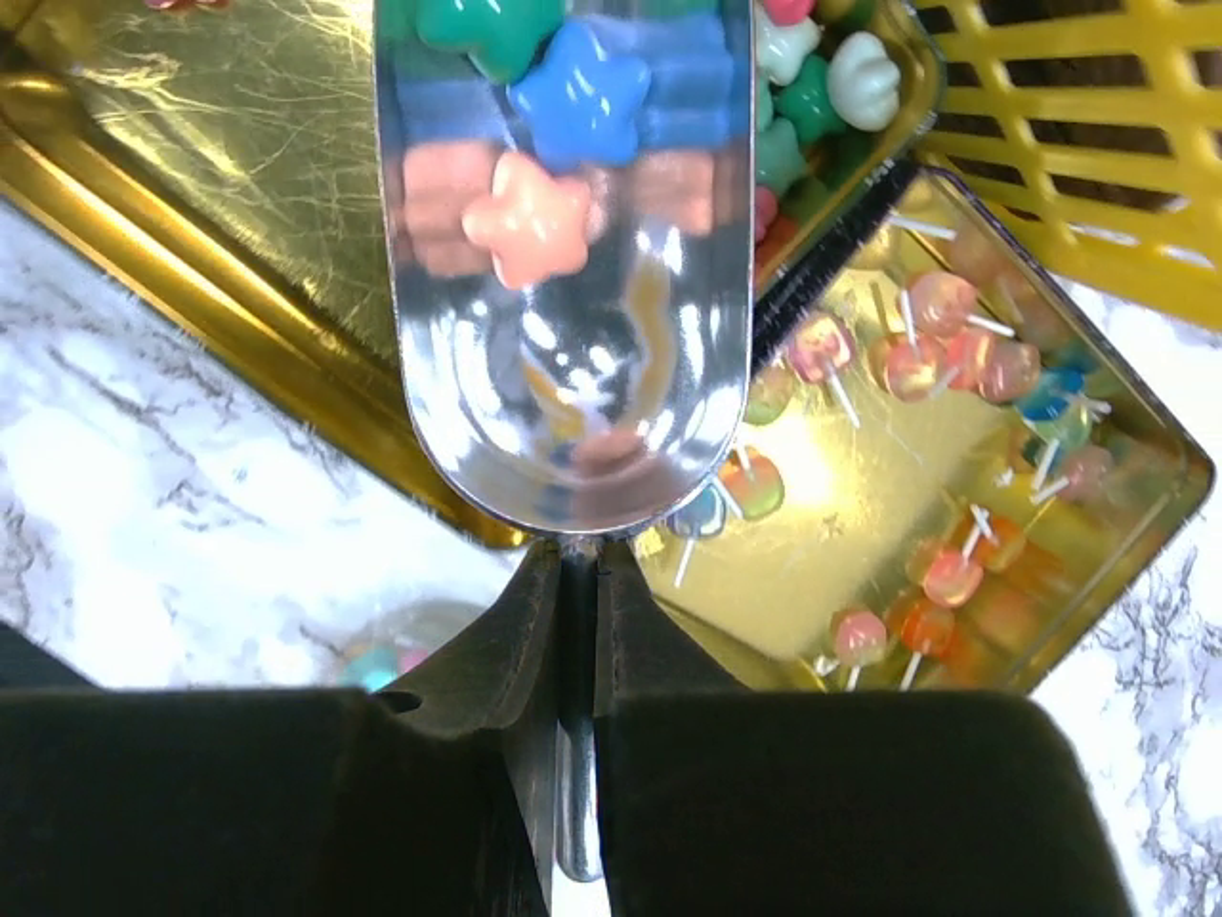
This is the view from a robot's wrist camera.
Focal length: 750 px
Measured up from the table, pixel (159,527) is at 0.0 cm.
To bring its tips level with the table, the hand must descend 10.4 cm.
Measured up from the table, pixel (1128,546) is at 4.2 cm.
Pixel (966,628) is 1.6 cm above the table.
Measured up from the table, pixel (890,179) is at 5.5 cm.
